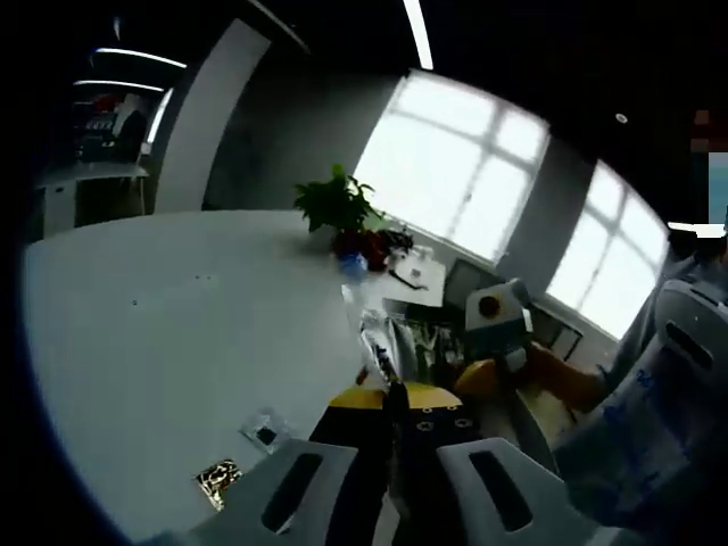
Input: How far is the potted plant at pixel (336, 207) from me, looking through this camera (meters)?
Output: approximately 0.947 meters
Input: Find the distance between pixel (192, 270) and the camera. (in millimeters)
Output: approximately 477 millimeters
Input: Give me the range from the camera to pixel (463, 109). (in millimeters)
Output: approximately 1918 millimeters
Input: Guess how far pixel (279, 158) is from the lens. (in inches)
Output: approximately 90.8 inches
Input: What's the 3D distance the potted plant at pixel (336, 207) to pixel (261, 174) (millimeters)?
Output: approximately 2151 millimeters
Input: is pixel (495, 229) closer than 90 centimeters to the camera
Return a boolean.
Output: false
